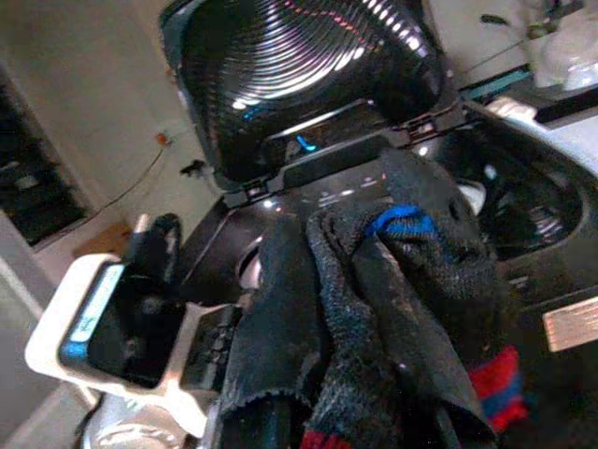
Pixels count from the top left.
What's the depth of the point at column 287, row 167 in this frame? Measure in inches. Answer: The camera is 30.4 inches from the point at column 287, row 167.
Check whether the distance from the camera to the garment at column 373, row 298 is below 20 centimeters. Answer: yep
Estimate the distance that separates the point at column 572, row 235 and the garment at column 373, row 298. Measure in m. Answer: Around 0.333 meters.
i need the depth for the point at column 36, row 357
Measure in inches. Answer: 5.1 inches or so.
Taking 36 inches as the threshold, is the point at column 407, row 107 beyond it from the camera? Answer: nope
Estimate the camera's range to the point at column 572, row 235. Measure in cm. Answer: About 31.8 centimeters.
